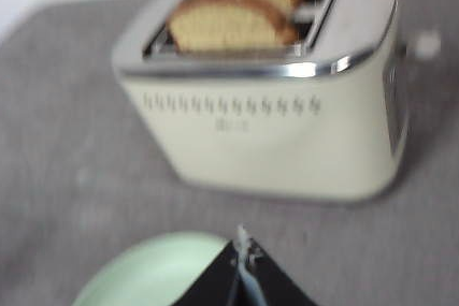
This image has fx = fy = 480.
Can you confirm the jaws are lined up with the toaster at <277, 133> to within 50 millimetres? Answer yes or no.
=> No
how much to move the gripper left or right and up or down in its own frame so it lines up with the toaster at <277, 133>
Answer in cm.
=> 3.0 right, 5.6 down
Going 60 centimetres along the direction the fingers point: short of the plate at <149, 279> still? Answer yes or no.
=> No
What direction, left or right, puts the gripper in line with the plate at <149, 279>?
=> left
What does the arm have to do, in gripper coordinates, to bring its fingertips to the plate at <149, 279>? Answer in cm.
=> 9.0 left, 21.0 down, 28.6 forward
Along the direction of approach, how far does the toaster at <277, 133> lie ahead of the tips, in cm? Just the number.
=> 27.5
